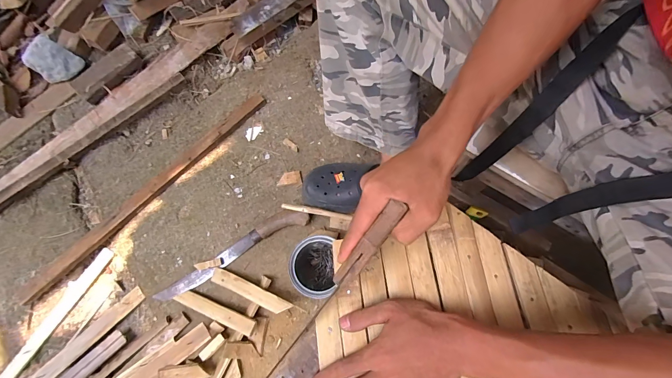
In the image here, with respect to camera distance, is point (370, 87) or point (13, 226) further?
point (13, 226)

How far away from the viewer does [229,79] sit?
84.6 centimetres

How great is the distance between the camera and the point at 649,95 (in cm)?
30.5

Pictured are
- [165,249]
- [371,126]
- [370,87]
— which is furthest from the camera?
[165,249]

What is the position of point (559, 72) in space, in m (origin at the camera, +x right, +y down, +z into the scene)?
(0.251, -0.131, 0.353)

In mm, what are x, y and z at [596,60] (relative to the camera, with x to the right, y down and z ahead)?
(280, -138, 338)

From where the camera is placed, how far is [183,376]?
0.572 meters

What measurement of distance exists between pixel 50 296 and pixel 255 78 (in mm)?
676

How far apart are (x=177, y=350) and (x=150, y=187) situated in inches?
13.80

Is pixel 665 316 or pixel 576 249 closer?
pixel 665 316

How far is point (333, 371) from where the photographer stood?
0.340 m

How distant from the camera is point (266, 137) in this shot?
780mm

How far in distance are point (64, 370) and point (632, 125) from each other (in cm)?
98.9

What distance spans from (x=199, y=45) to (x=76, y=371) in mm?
791

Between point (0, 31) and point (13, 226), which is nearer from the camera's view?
point (13, 226)

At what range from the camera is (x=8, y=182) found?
72.1 cm

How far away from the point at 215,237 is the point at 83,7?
0.660m

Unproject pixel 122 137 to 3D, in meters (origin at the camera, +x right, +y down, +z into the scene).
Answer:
(-0.539, -0.131, 0.796)

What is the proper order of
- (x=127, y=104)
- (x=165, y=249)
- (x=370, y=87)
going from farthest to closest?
(x=127, y=104)
(x=165, y=249)
(x=370, y=87)

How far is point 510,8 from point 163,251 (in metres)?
0.738

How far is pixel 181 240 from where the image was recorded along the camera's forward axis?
69.7 cm

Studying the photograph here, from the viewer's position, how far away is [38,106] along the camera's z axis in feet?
2.642

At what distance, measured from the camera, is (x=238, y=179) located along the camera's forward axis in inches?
29.28
